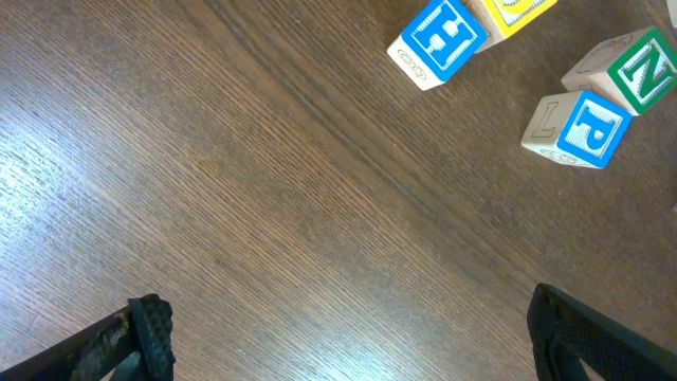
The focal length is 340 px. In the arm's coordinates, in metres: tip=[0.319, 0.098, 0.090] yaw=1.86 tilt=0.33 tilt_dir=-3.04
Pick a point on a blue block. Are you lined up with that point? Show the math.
Blue block: pixel (598, 123)
Spot straight below the gripper: (326, 226)
Error right in the image ≈ 0.131 m
Error up in the image ≈ 0.059 m
Image right, in the arm's axes = (cos(yaw), sin(yaw)) = (cos(1.86), sin(1.86)) = (-0.285, 0.958)
Image up, in the arm's axes = (-sin(yaw), cos(yaw)) = (-0.958, -0.285)
Move = error right × image right + error up × image up = 0.131 × (-0.285, 0.958) + 0.059 × (-0.958, -0.285) = (-0.094, 0.109) m
Goal = tip + move = (0.319, 0.098) + (-0.094, 0.109) = (0.225, 0.207) m
Length of the move = √((-0.094)² + 0.109²) = 0.144 m
Lined up (within 0.02 m)? 0.144 ≥ 0.02, so no
